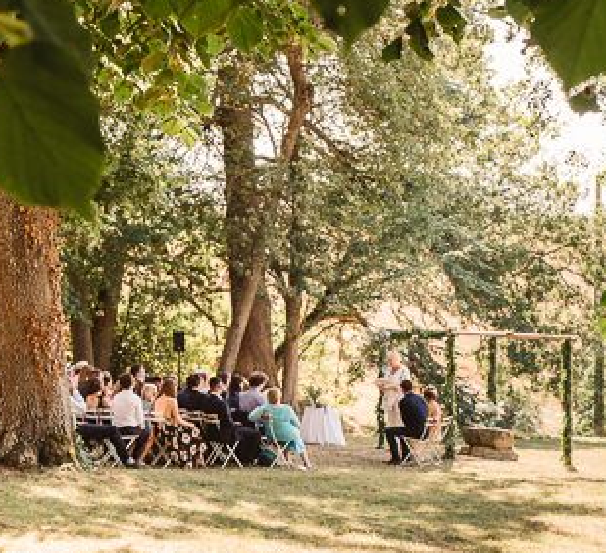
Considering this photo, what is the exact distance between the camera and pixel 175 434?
17587 millimetres

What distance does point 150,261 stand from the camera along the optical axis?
2803 cm

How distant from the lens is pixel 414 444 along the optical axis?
20.9 meters

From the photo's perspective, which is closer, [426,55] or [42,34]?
[42,34]

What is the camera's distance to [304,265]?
1081 inches

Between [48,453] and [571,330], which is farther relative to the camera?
[571,330]

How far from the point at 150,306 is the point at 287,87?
10.1 metres

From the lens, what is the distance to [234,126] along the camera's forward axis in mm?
26652

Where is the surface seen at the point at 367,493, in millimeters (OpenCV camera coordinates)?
(872, 2959, 14662)

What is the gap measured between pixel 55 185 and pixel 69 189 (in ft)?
0.04

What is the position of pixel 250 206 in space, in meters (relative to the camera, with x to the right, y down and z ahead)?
(-1.33, -1.69, 26.65)

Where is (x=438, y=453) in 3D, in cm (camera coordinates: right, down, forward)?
(278, 370, 2256)

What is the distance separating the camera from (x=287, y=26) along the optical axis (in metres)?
5.16

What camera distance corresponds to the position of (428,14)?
4.10m

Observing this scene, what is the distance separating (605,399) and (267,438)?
82.5 feet

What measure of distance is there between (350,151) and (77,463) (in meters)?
14.6

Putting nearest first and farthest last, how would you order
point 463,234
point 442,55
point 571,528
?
point 571,528 → point 442,55 → point 463,234

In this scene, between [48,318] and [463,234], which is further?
[463,234]

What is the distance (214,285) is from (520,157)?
29.9ft

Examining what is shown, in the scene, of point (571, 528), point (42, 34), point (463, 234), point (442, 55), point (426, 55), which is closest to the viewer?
point (42, 34)

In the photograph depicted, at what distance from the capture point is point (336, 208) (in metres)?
26.6

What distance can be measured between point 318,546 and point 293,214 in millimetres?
16927

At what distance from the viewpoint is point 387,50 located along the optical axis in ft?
13.5
